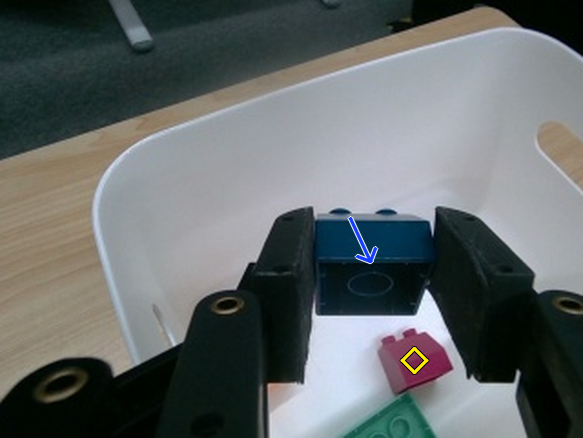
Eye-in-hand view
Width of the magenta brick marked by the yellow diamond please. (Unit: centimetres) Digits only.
3.8

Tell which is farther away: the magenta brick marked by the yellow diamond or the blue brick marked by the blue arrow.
magenta brick

